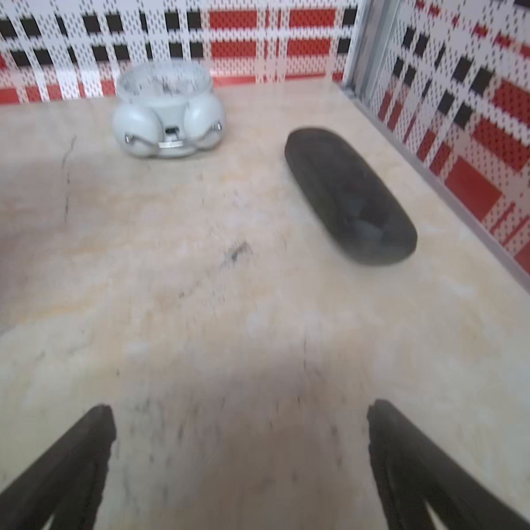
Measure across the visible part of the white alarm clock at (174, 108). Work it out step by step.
Real size ~ 10.6 cm
Opposite edges: (114, 115), (221, 103)
Apparent size = sqrt((221 - 114)**2 + (115 - 103)**2) = 108 px
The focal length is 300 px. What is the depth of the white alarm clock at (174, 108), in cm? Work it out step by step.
Distance = focal length * real size / apparent size = 300 * 10.6 / 108 = 29.4 cm
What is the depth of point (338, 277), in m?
0.231
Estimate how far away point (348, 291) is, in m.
0.223
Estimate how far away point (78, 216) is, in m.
0.270
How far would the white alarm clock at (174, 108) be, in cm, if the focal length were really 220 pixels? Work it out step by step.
Distance = focal length * real size / apparent size = 220 * 10.6 / 108 = 21.6 cm
